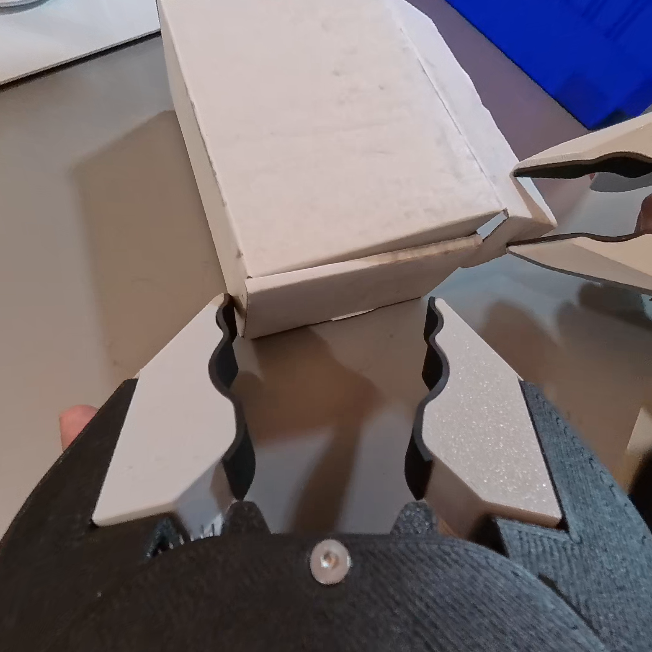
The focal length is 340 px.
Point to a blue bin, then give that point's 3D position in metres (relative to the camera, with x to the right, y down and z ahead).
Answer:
[586, 17], at (0.197, -0.233, 0.253)

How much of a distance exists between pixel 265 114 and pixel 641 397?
0.258 meters

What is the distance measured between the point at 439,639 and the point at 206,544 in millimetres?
35

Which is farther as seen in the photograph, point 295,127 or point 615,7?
point 615,7

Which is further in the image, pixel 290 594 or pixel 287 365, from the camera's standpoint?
pixel 287 365

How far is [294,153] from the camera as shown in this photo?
0.129 metres

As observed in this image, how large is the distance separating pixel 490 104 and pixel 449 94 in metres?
0.170

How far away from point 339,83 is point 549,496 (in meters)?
0.159

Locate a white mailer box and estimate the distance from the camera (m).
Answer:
(325, 126), 0.134 m

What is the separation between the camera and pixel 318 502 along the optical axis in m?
0.142

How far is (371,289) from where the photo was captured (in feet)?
0.482

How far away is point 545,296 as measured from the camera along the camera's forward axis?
21.2 cm

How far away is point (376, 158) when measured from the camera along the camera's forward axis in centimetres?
13.2

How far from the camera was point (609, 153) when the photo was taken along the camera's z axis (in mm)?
136

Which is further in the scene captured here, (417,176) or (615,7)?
(615,7)

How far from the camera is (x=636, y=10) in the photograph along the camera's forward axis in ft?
0.759

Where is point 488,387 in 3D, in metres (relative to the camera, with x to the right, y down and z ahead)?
(0.042, 0.016, 0.086)

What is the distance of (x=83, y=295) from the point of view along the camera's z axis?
6.05 inches

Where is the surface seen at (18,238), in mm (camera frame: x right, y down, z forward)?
(-138, -40, 157)
